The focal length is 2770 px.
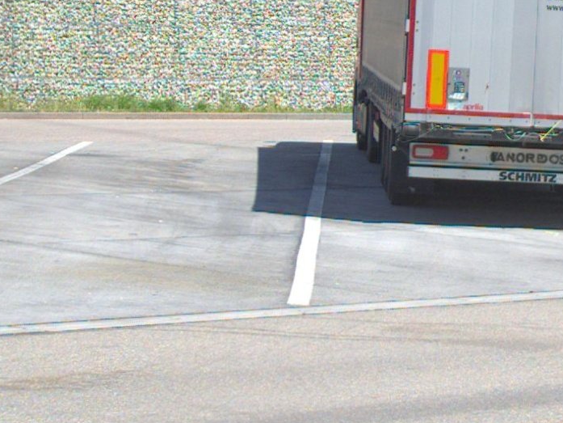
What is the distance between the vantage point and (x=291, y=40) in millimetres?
54685

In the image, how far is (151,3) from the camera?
52457 millimetres

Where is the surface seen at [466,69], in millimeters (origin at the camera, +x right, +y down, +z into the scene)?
(1781, -1358, 26560)

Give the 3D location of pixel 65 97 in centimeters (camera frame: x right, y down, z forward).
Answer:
(-395, -206, 5072)

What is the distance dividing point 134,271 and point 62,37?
98.8 ft

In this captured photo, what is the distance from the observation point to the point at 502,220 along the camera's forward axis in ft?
89.9

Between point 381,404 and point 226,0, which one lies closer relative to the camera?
point 381,404

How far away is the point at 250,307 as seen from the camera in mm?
18716

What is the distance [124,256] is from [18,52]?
28.2 metres

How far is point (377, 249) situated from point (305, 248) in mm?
628

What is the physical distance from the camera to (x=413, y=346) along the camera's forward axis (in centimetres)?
1593

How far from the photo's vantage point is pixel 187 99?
51.6 meters

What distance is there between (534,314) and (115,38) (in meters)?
33.6

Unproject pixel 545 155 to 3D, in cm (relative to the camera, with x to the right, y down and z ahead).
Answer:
(258, -54, 2693)

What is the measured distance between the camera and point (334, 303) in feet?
63.1

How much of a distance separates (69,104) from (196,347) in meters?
33.5

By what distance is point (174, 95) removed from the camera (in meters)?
52.0

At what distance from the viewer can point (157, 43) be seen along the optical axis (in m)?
52.3

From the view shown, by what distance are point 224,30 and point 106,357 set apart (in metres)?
38.5
